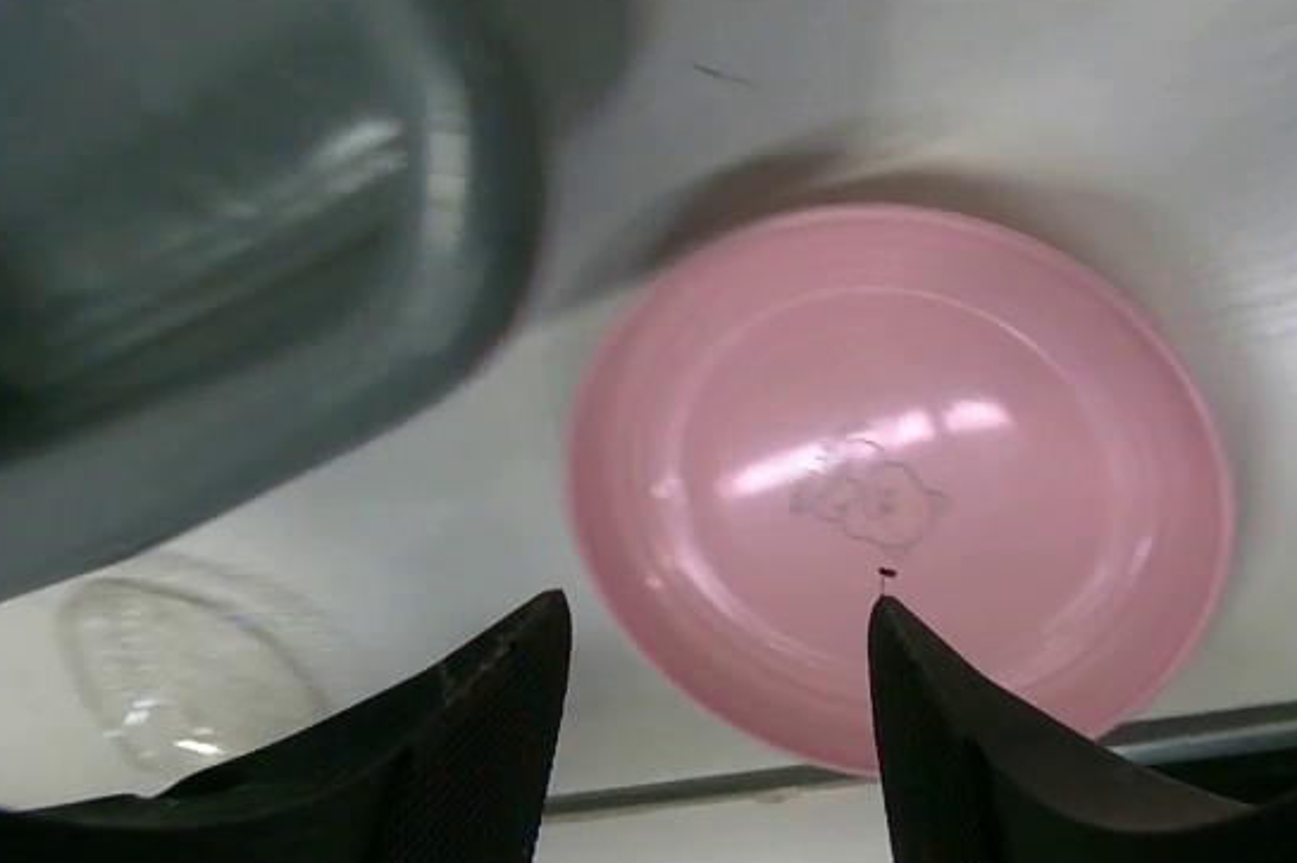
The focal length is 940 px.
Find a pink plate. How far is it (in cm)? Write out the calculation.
Pixel: (857, 392)
Endpoints: (579, 532), (1215, 432)
Span in pixels = √((1215 − 579)² + (532 − 432)²) = 644 px
Actual span ≈ 19.6 cm
Depth = focal length × actual span ÷ span in pixels = 940 × 19.6 ÷ 644 = 28.6 cm
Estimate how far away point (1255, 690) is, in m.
0.30
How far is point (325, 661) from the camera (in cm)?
42.1
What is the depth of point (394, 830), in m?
0.08
